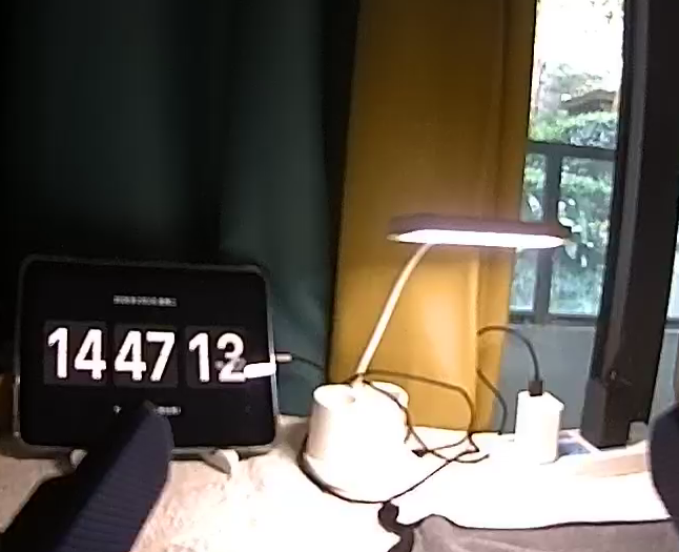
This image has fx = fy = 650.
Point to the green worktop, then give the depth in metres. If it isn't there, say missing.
missing
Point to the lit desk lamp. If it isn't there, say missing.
x=355, y=431
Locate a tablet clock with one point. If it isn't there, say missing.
x=145, y=354
